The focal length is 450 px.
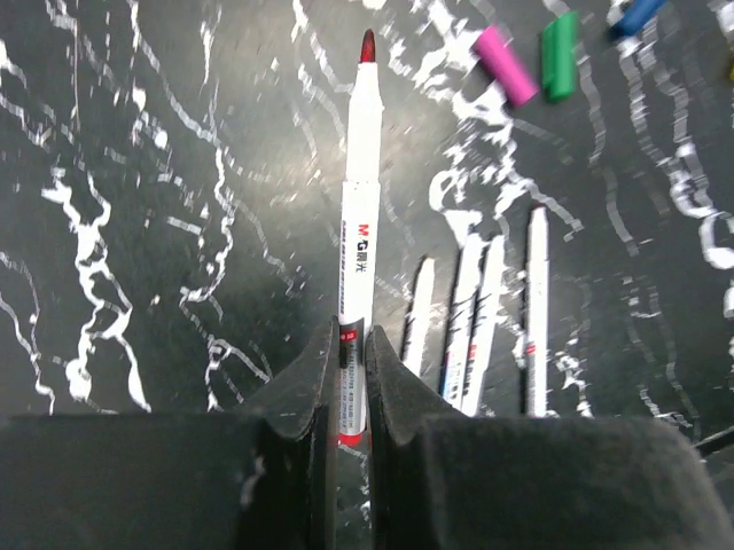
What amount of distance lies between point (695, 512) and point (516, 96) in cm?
24.1

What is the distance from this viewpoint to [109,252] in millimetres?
227

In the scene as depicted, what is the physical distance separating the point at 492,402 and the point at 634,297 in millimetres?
105

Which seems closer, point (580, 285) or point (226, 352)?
point (226, 352)

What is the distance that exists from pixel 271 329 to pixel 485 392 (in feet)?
0.415

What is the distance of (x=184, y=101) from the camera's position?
0.225m

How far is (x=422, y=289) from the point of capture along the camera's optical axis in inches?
9.54

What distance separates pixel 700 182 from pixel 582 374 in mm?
133

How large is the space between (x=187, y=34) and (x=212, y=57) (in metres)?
0.016

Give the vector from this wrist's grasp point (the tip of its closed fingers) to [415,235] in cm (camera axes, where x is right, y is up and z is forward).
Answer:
(3.3, 4.2, 9.6)

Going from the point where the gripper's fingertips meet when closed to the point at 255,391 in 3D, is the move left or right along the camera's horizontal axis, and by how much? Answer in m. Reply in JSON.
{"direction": "left", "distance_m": 0.054}

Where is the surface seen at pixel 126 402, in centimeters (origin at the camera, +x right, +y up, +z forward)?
(-12.2, -6.5, 23.4)

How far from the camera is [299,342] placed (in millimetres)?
242

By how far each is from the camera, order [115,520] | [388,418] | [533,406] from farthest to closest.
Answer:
[533,406] > [388,418] > [115,520]

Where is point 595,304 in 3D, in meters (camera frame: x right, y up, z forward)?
(0.138, -0.015, 0.261)

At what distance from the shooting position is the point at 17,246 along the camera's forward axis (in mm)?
221

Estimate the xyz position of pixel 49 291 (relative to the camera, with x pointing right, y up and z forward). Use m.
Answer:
(-0.156, -0.007, 0.225)

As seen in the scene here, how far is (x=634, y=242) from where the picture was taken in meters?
0.261

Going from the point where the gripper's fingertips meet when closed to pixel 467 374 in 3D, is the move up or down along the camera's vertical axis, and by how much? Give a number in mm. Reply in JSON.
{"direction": "down", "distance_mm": 34}

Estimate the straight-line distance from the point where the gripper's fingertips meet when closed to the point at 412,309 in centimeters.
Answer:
9.9

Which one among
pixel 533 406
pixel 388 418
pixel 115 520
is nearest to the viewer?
pixel 115 520

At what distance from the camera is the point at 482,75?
24.2cm

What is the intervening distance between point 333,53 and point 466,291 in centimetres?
14.3

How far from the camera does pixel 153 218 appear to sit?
0.228 metres

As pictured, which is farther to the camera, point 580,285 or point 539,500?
point 580,285

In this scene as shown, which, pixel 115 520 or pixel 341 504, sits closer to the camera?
pixel 115 520

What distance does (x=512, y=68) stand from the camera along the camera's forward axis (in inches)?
9.06
